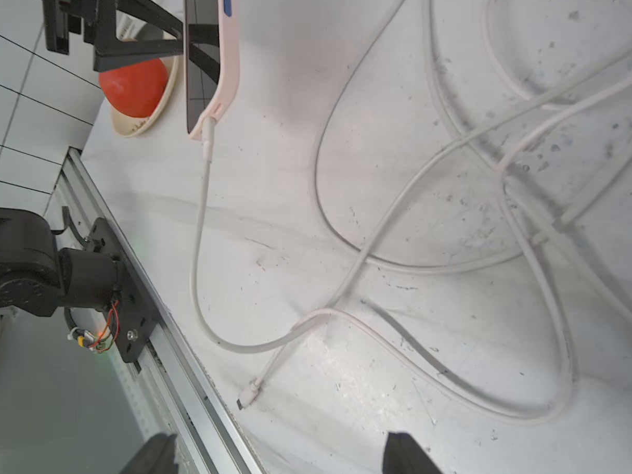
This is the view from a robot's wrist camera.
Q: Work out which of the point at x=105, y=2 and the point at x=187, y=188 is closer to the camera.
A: Closer: the point at x=105, y=2
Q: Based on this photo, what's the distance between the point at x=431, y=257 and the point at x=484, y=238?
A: Straight line: 1.2 inches.
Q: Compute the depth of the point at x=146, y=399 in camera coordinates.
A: It's about 13.6 inches away.
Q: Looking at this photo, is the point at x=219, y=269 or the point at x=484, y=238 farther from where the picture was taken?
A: That's the point at x=219, y=269.
